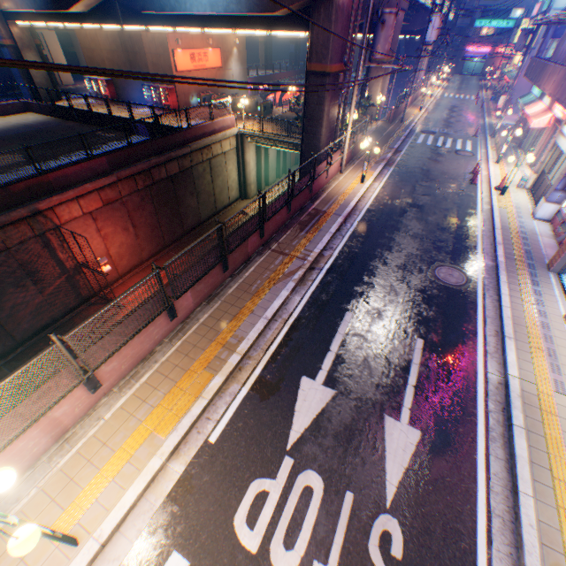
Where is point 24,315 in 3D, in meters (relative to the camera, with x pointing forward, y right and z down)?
(14.02, -12.82, 1.60)

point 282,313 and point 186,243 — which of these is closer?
point 282,313

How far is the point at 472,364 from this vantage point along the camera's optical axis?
25.0 ft

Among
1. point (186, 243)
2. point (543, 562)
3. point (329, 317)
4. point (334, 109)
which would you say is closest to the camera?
point (543, 562)

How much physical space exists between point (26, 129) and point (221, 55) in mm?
19988

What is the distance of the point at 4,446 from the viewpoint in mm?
4637

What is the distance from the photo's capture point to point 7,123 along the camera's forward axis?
23.1m

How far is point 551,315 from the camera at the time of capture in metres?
8.80

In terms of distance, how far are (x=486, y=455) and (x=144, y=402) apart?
24.6ft

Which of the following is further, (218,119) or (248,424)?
(218,119)

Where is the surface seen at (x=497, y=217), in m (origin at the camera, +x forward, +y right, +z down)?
(13.52, 10.25, -3.11)

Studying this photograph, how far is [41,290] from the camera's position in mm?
14344

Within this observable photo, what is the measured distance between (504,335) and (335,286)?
5.05 meters

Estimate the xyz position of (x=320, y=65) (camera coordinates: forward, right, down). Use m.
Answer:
(15.22, 2.02, -11.68)

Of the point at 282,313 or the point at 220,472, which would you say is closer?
the point at 220,472

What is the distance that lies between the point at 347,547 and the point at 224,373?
4044mm

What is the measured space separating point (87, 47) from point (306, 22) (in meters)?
26.9

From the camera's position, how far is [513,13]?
6053 centimetres

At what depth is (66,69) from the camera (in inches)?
122

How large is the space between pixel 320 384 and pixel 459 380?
3.59m

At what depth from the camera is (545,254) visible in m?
11.3

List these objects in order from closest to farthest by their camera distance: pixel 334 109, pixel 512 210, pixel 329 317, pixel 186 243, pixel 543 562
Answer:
pixel 543 562
pixel 329 317
pixel 512 210
pixel 334 109
pixel 186 243

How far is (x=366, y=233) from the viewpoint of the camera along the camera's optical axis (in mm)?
12562
